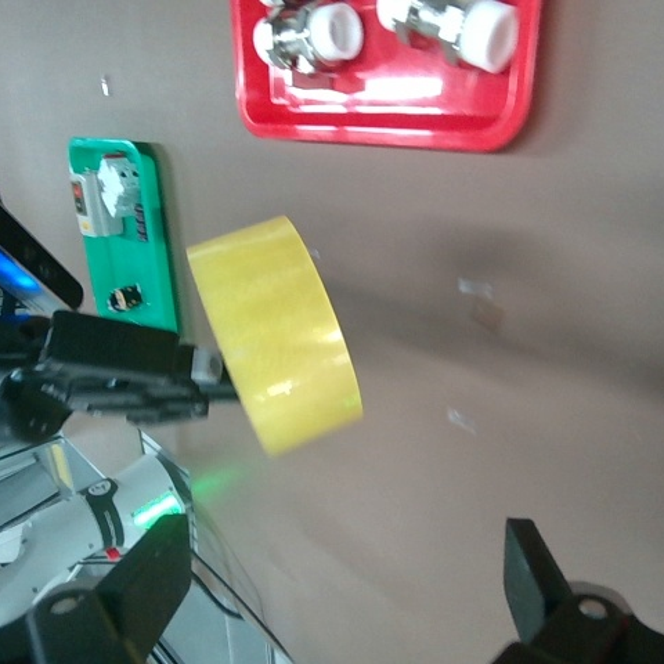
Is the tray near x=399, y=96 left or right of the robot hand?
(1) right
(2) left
1
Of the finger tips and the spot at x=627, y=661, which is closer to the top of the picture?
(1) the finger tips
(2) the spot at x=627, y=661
1
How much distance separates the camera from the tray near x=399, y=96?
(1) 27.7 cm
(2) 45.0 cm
2
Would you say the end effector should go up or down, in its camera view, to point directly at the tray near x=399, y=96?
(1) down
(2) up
2
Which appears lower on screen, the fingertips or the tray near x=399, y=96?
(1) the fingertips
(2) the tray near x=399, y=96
1
